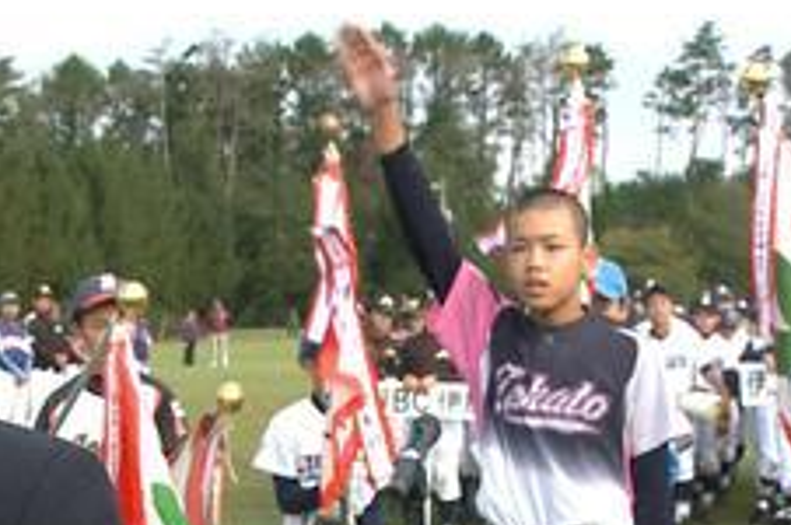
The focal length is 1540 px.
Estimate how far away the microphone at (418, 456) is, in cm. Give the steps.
Edges: (429, 414), (406, 498)
Real size across the view ≈ 24.2 cm
Apparent size = √((429 - 406)² + (498 - 414)²) = 87 px
Distance = focal length × real size / apparent size = 1540 × 24.2 / 87 = 428.4 cm
